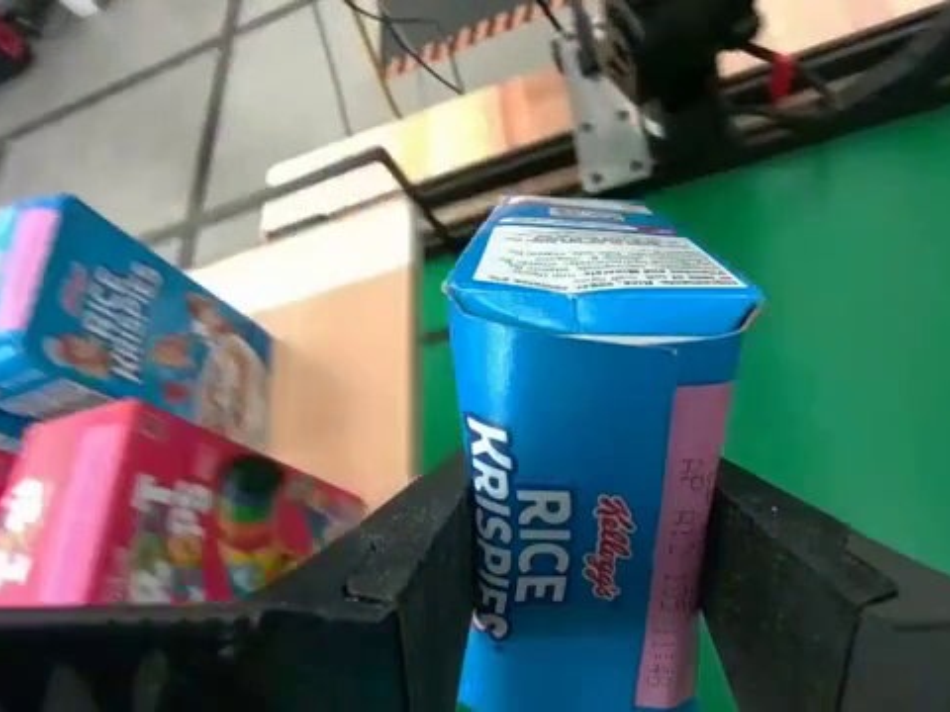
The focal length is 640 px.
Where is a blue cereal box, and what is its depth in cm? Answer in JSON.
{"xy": [600, 313], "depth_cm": 7.8}
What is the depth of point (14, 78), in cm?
302.6
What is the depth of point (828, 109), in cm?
42.7
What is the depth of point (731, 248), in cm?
43.2
